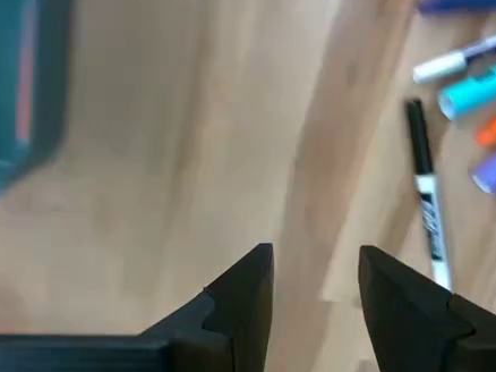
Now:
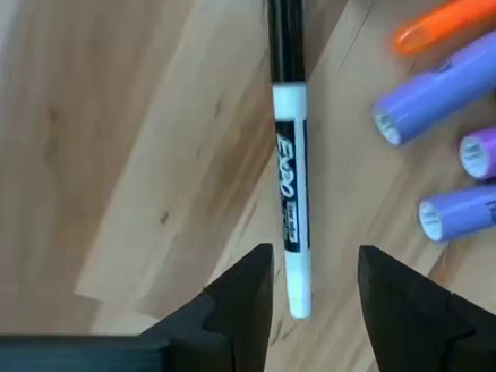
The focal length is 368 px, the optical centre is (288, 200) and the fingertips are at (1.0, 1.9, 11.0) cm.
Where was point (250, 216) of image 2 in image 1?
[409, 243]
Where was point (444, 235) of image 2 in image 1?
out of view
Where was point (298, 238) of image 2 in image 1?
[440, 253]
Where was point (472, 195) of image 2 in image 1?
out of view
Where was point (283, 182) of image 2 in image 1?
[428, 223]
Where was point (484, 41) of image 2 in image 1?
out of view
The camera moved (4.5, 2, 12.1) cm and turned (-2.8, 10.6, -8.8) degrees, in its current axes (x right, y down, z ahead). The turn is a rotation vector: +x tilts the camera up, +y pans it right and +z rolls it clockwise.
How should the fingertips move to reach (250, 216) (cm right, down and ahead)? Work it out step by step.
In image 1: (409, 243)
Lens distortion: small
Without the rotation = (409, 243) rotated by (2.8, -10.6, 8.8) degrees = (331, 236)
Parallax in x = 331 - 250 = 81 px
Pixels from centre = 331 - 288 = 43 px
Depth = (focal length · move right - pixels from centre · move ahead) / parallax = (368 · 4.5 - 43 · 12.1) / 81 = (1656 - 520.3) / 81 = 1135.7 / 81 = 14.0 cm
Right of the camera = (x - centre x) · depth / focal length = (250 - 288) · 14.0 / 368 = -1.4 cm
Down from the camera = (y - centre y) · depth / focal length = (216 - 200) · 14.0 / 368 = 0.6 cm
From the fingertips = (right, down, depth) - fingertips = (-1.4, 0.6, 14.0) - (1.0, 1.9, 11.0) = (-2.4, -1.3, 3.0) cm
Would the fingertips close on that exact spot? no
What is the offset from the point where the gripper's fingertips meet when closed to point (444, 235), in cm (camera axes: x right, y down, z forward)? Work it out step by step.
In image 1: out of view, so can't triangulate
Depth by eye ≈ 14.3 cm
Right of the camera = (x - centre x) · depth / focal length = (444 - 288) · 14.3 / 368 = 6.1 cm
Down from the camera = (y - centre y) · depth / focal length = (235 - 200) · 14.3 / 368 = 1.4 cm
From the fingertips = (right, down, depth) - fingertips = (6.1, 1.4, 14.3) - (1.0, 1.9, 11.0) = (5.1, -0.5, 3.3) cm
Would the fingertips close on that exact spot? no
